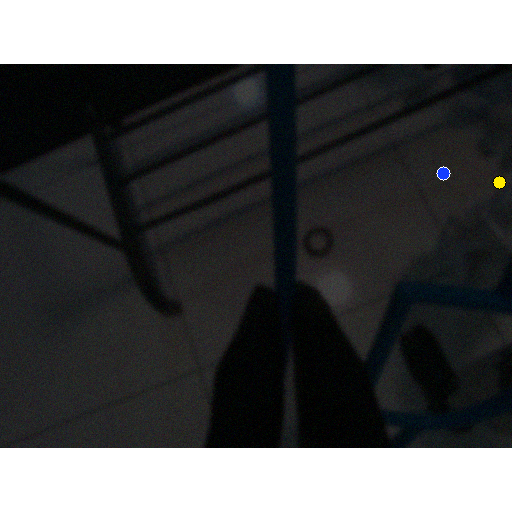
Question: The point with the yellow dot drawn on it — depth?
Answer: Approximately 0.628 m.

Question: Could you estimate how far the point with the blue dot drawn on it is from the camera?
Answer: I'd say 0.649 m.

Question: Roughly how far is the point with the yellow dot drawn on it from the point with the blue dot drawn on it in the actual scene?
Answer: It comes to 0.100 m.

